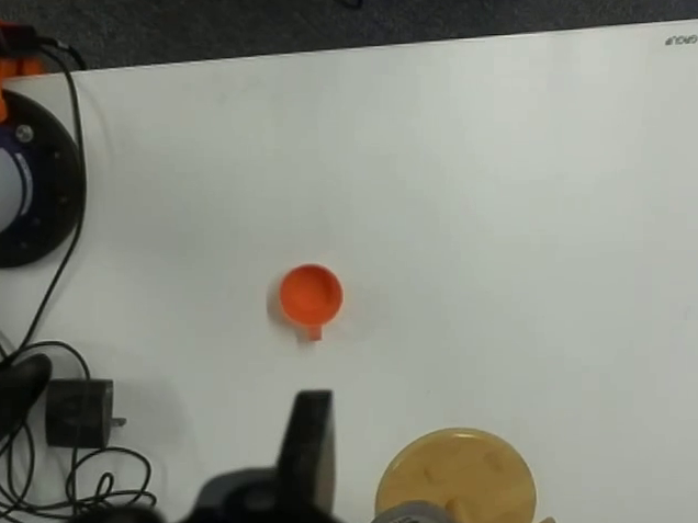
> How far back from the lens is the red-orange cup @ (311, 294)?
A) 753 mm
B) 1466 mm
A) 753 mm
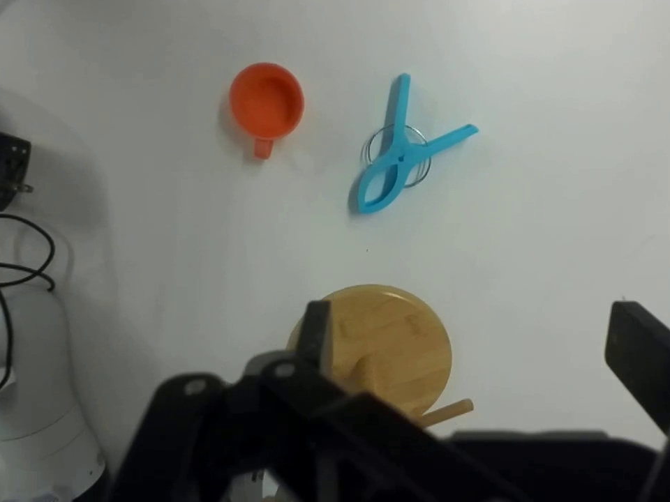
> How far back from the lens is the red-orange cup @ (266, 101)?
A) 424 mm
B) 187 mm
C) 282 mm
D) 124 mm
A) 424 mm
